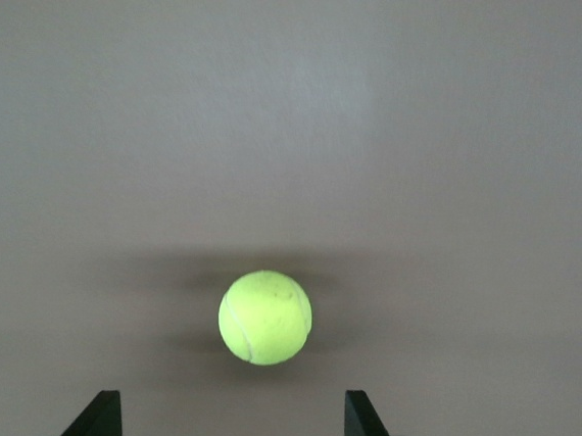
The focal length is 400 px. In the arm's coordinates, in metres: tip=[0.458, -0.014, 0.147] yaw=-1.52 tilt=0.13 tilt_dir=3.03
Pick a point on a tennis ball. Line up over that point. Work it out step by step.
Tennis ball: pixel (265, 311)
Where the gripper would land: (246, 307)
Gap right in the picture ~ 0.013 m
Gap up in the picture ~ -0.003 m
Picture right, in the arm's axes = (cos(yaw), sin(yaw)) = (cos(-1.52), sin(-1.52)) = (0.051, -0.999)
Picture up, in the arm's axes = (-sin(yaw), cos(yaw)) = (0.999, 0.051)
Move = gap right * picture right + gap up * picture up = 0.013 * (0.051, -0.999) + (-0.003) * (0.999, 0.051) = (-0.002, -0.013) m
Target = tip + move = (0.458, -0.014) + (-0.002, -0.013) = (0.456, -0.027) m
Distance to move = sqrt((-0.002)**2 + (-0.013)**2) = 0.013 m
Lined up to begin with (within 0.02 m)? 0.013 < 0.02, so yes
